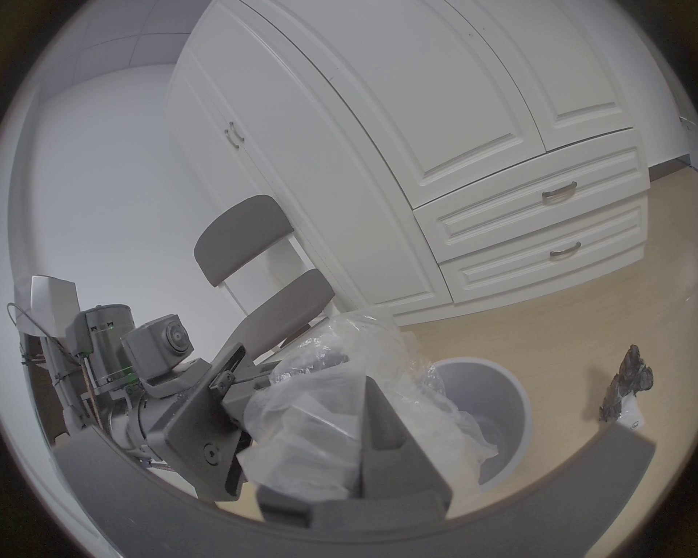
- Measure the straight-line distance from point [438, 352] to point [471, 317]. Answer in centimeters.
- 18.3 cm.
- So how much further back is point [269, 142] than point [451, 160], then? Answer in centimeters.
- 14.3 cm.
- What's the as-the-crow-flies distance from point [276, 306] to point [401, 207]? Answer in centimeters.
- 45.3 cm.
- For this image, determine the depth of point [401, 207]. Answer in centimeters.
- 51.4 cm.
